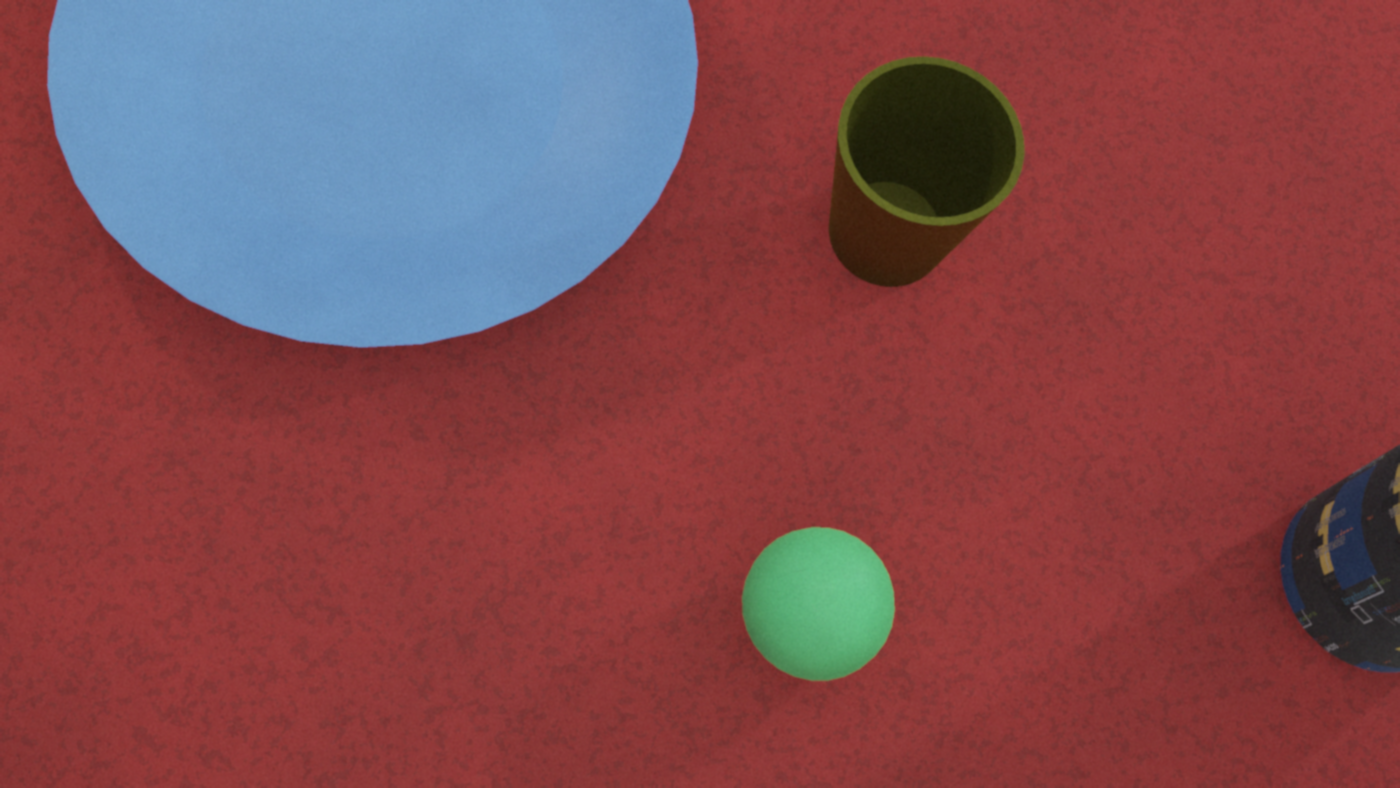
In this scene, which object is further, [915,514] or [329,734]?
[915,514]

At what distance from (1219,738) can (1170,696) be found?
0.074 ft

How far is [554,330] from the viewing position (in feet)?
2.057

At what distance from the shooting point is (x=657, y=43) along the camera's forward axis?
65.1 centimetres

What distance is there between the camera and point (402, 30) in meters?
0.659

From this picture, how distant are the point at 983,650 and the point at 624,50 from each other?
0.273 metres

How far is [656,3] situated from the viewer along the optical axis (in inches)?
25.83

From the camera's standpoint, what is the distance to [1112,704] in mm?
599

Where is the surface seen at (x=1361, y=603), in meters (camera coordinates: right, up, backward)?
(0.229, -0.072, -0.568)

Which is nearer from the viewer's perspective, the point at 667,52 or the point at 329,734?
the point at 329,734

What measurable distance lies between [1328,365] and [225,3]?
463 millimetres

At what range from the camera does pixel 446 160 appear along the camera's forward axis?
2.106 feet

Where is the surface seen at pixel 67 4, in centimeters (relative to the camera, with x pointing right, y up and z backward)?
(-24.1, 14.8, -62.6)

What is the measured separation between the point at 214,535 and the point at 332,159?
15.3 cm

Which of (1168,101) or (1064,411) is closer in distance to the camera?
(1064,411)

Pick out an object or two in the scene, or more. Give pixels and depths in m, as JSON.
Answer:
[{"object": "ball", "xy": [818, 603], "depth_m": 0.547}]

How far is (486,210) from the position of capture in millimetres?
636

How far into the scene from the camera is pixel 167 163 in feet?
2.044
